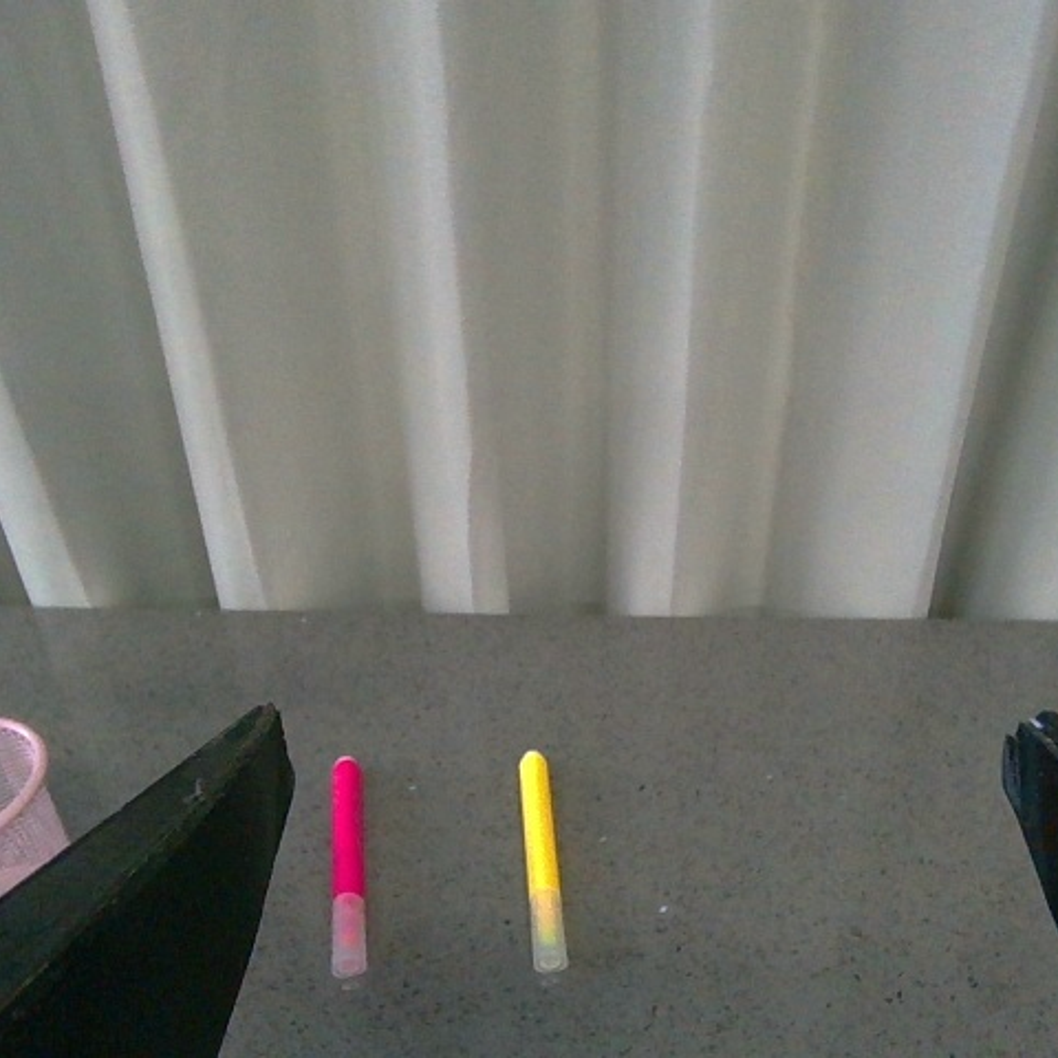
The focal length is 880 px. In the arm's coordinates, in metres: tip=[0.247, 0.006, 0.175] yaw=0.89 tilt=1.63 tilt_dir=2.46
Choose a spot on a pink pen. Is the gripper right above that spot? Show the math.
Pink pen: pixel (349, 816)
Where the gripper would land: below the picture
Offset right in the picture ≈ -0.128 m
Offset up in the picture ≈ 0.268 m
Picture right, in the arm's axes = (cos(yaw), sin(yaw)) = (cos(0.89), sin(0.89)) = (0.629, 0.777)
Picture up, in the arm's axes = (-sin(yaw), cos(yaw)) = (-0.777, 0.629)
Move = offset right × picture right + offset up × picture up = -0.128 × (0.629, 0.777) + 0.268 × (-0.777, 0.629) = (-0.289, 0.069) m
Target = tip + move = (0.247, 0.006) + (-0.289, 0.069) = (-0.042, 0.075) m
Length of the move = √((-0.289)² + 0.069²) = 0.297 m
Lined up (within 0.02 m)? 0.297 ≥ 0.02, so no
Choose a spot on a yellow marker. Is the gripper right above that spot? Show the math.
Yellow marker: pixel (545, 887)
Where the gripper would land: below the picture
Offset right in the picture ≈ -0.023 m
Offset up in the picture ≈ 0.224 m
Picture right, in the arm's axes = (cos(yaw), sin(yaw)) = (cos(0.89), sin(0.89)) = (0.629, 0.777)
Picture up, in the arm's axes = (-sin(yaw), cos(yaw)) = (-0.777, 0.629)
Move = offset right × picture right + offset up × picture up = -0.023 × (0.629, 0.777) + 0.224 × (-0.777, 0.629) = (-0.189, 0.123) m
Target = tip + move = (0.247, 0.006) + (-0.189, 0.123) = (0.058, 0.129) m
Length of the move = √((-0.189)² + 0.123²) = 0.225 m
Lined up (within 0.02 m)? 0.225 ≥ 0.02, so no
